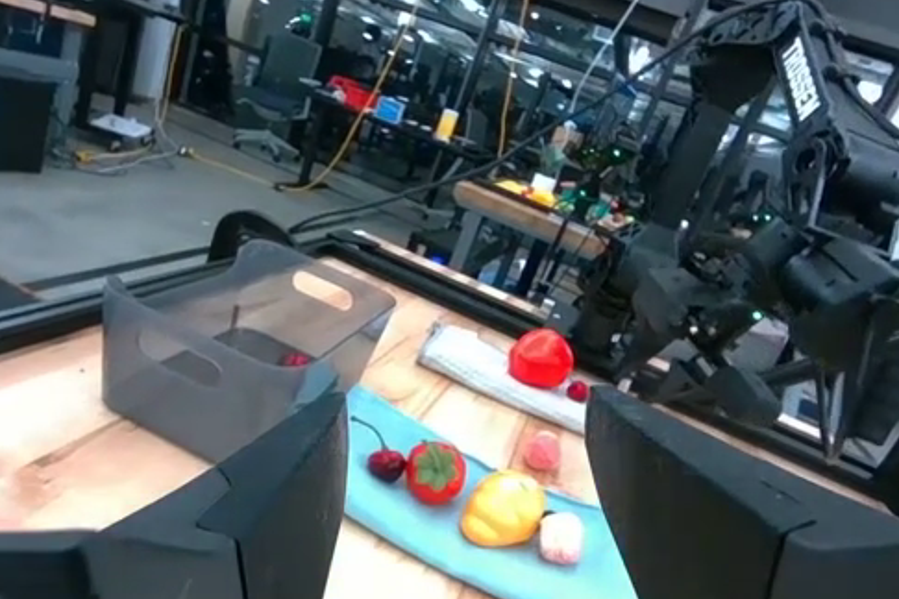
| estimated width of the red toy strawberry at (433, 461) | 3.6 cm |
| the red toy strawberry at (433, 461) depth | 37.7 cm |
